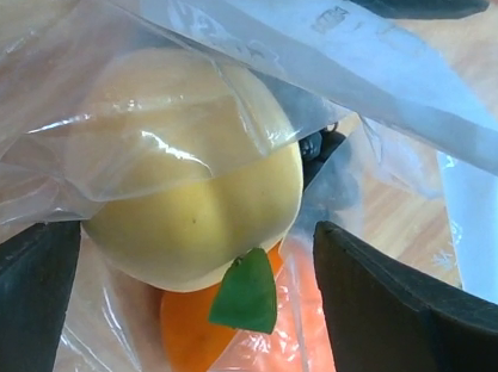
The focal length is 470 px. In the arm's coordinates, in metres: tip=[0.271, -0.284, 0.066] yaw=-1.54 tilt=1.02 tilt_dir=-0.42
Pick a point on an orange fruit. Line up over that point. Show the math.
Orange fruit: at (196, 342)
Going straight down, the gripper lands at: (194, 225)
Error right in the image ≈ 0.025 m
Error up in the image ≈ -0.055 m
Image right, in the arm's axes = (cos(yaw), sin(yaw)) = (cos(-1.54), sin(-1.54)) = (0.031, -1.000)
Image up, in the arm's axes = (-sin(yaw), cos(yaw)) = (1.000, 0.031)
Move = error right · image right + error up · image up = 0.025 · (0.031, -1.000) + (-0.055) · (1.000, 0.031) = (-0.054, -0.027) m
New position = tip + move = (0.271, -0.284) + (-0.054, -0.027) = (0.217, -0.311) m
Length of the move = √((-0.054)² + (-0.027)²) = 0.060 m
Lined up to begin with (within 0.02 m)? 0.060 ≥ 0.02, so no
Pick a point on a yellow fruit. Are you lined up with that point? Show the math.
Yellow fruit: at (174, 116)
Going straight down, the gripper lands at: (194, 225)
Error right in the image ≈ -0.009 m
Error up in the image ≈ 0.033 m
Image right, in the arm's axes = (cos(yaw), sin(yaw)) = (cos(-1.54), sin(-1.54)) = (0.031, -1.000)
Image up, in the arm's axes = (-sin(yaw), cos(yaw)) = (1.000, 0.031)
Move = error right · image right + error up · image up = -0.009 · (0.031, -1.000) + 0.033 · (1.000, 0.031) = (0.033, 0.010) m
New position = tip + move = (0.271, -0.284) + (0.033, 0.010) = (0.304, -0.274) m
Length of the move = √(0.033² + 0.010²) = 0.034 m
Lined up (within 0.02 m)? 0.034 ≥ 0.02, so no
